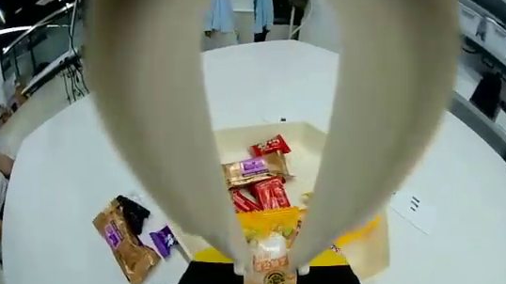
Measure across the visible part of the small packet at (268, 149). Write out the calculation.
Physical size: about 3.9 cm
Endpoints: (253, 155), (285, 143)
Size in pixels = sqrt((285 - 253)^2 + (155 - 143)^2) = 34 px
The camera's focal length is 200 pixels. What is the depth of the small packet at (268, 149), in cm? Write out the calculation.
Distance from the camera = focal length * physical size / size in pixels = 200 * 3.9 / 34 = 22.9 cm
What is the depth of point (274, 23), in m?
1.966
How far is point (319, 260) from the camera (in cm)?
8.2
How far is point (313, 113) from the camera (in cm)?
33.6
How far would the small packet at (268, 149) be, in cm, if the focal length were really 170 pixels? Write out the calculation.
Distance from the camera = focal length * physical size / size in pixels = 170 * 3.9 / 34 = 19.5 cm
